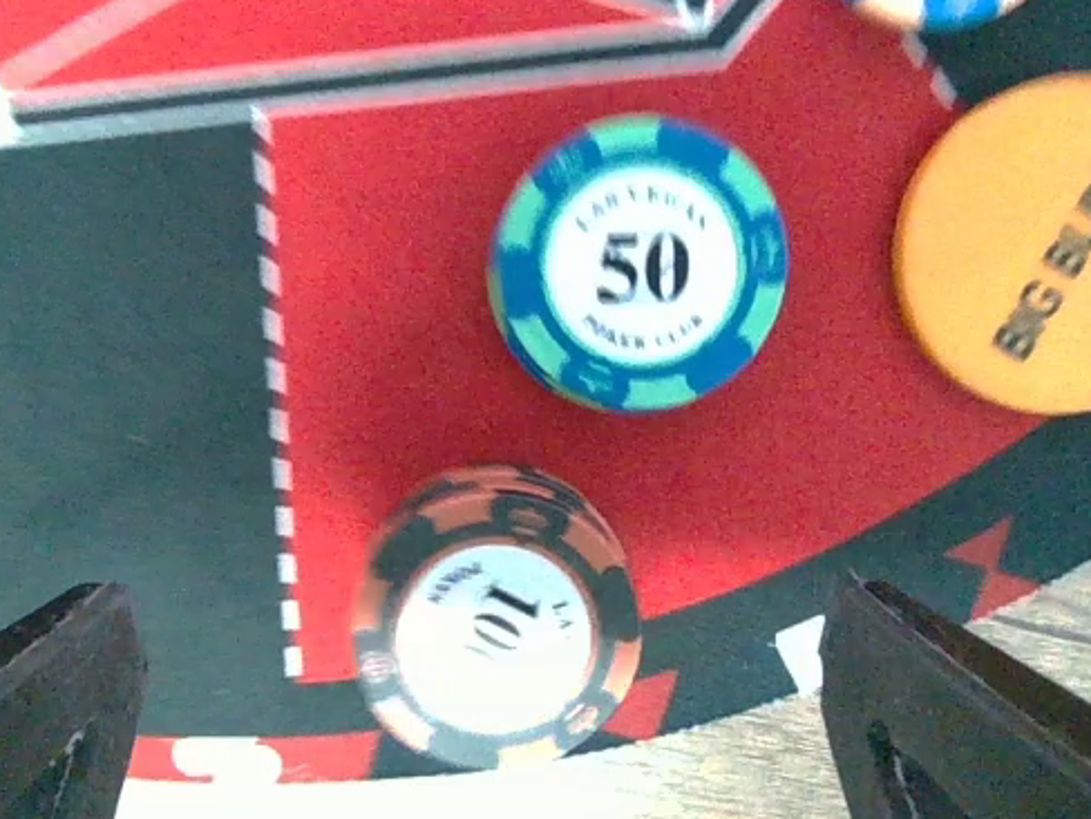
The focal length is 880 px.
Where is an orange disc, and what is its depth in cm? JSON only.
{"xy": [1040, 240], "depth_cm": 12.6}
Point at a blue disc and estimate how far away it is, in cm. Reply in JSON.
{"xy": [638, 265], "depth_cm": 12.1}
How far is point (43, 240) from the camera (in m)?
0.131
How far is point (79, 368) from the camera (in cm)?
13.3
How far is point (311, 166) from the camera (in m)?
0.130
